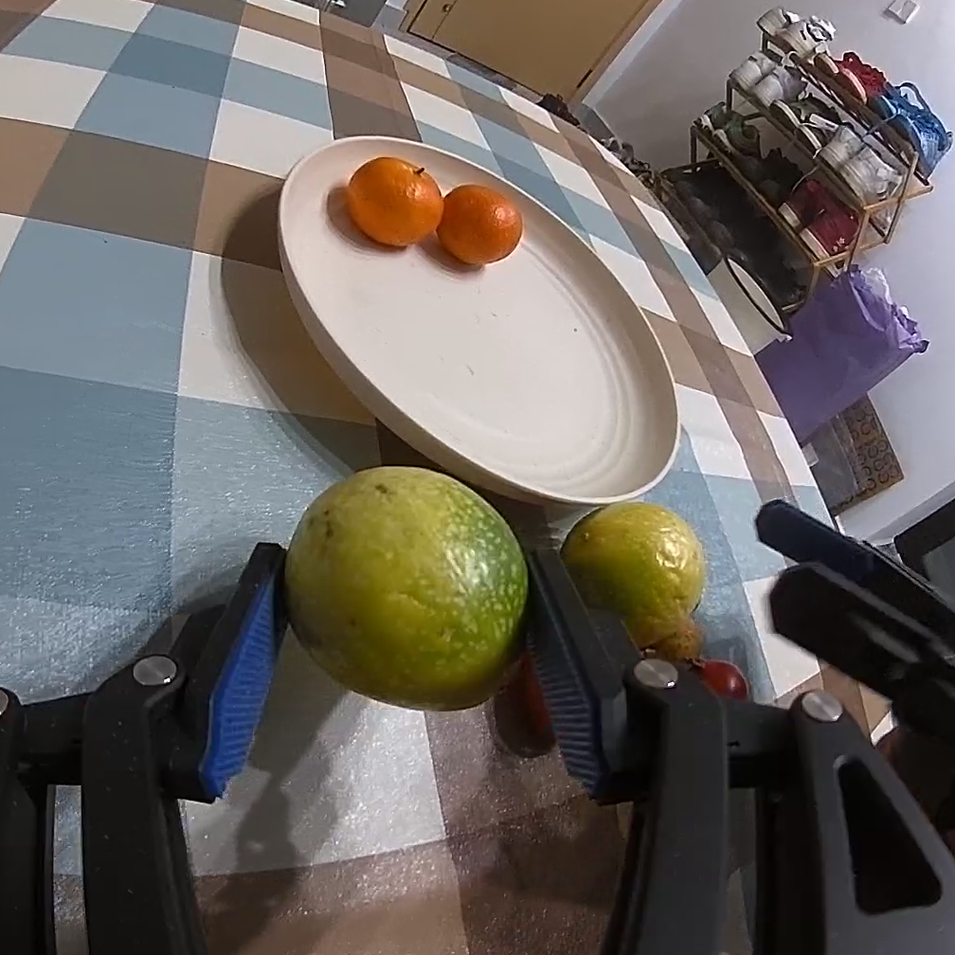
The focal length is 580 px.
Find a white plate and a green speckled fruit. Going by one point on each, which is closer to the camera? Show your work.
White plate: at (524, 373), depth ≈ 26.3 cm
Green speckled fruit: at (403, 574), depth ≈ 9.9 cm
Compare the depths: 9.9 < 26.3
Closer to the camera: green speckled fruit
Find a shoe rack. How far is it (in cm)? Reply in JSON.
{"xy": [876, 215], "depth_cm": 123.3}
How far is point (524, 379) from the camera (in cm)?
26.1
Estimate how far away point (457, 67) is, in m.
0.541
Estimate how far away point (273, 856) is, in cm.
11.3
